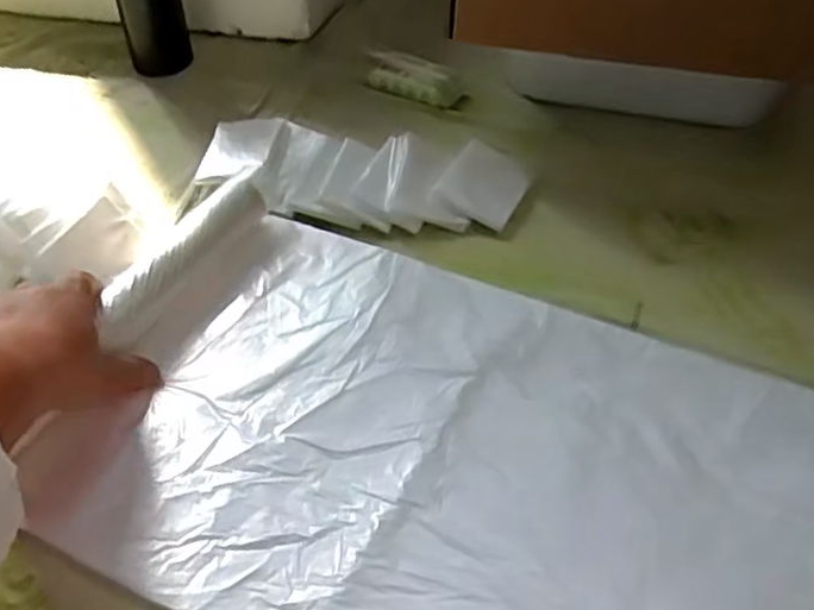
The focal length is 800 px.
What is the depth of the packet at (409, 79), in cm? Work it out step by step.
Edge pixels: (371, 67), (464, 94)
Real size ≈ 9.3 cm
Size in the image = √((464 - 371)² + (94 - 67)²) = 97 px
Depth = focal length × real size / size in the image = 800 × 9.3 / 97 = 76.7 cm
